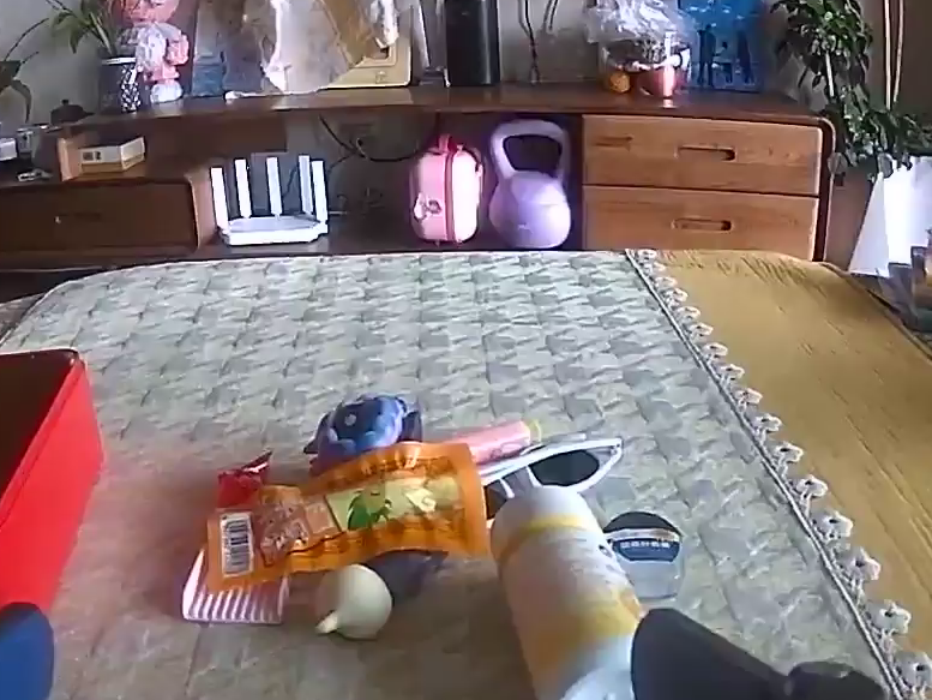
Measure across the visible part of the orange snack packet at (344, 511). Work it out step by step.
Physical span ≈ 12.3 cm
Edges: (208, 529), (482, 493)
Span in the image = √((482 - 208)² + (529 - 493)²) = 276 px
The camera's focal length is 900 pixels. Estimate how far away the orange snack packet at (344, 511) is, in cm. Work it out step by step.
Depth = focal length · physical span / span in the image = 900 · 12.3 / 276 = 40.1 cm
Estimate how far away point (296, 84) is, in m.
1.987
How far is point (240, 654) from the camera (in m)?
0.343
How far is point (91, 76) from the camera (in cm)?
216.9
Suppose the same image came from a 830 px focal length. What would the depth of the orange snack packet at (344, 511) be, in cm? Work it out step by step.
Depth = focal length · physical span / span in the image = 830 · 12.3 / 276 = 37.0 cm
